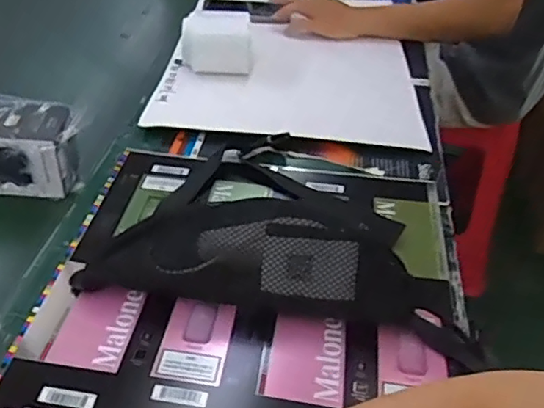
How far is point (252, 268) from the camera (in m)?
0.538
